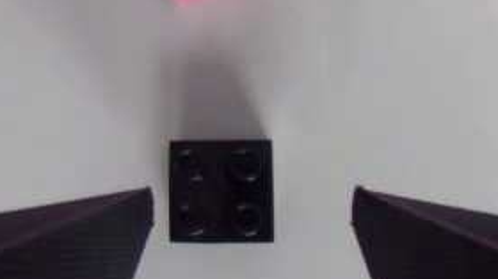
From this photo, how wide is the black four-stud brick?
~3.0 cm
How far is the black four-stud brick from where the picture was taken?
~11.6 cm
